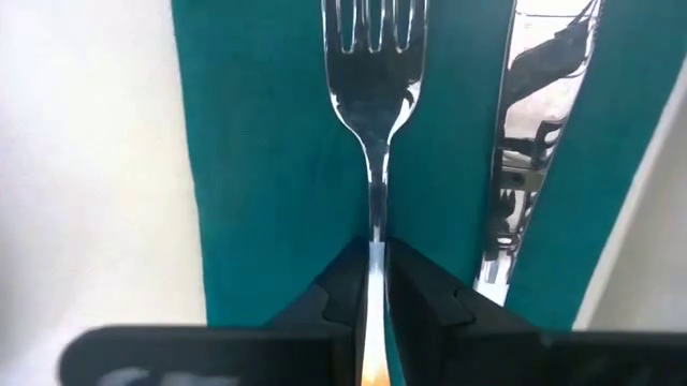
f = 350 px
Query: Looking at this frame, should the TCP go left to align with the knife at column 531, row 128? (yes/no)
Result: No.
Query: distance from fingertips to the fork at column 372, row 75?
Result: 5.2 cm.
